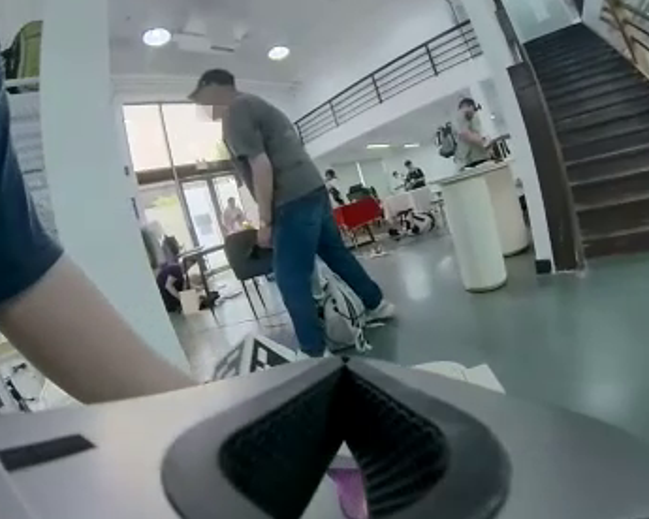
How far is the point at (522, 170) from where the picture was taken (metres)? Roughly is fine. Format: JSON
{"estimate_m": 1.41}
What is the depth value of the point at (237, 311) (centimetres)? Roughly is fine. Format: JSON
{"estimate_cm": 313}
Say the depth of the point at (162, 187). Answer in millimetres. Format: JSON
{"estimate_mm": 5823}
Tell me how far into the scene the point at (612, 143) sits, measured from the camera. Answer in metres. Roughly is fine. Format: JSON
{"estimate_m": 1.53}
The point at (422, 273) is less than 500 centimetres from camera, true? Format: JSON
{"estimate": true}
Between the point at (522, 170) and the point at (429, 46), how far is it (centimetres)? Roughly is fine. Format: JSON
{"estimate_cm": 523}
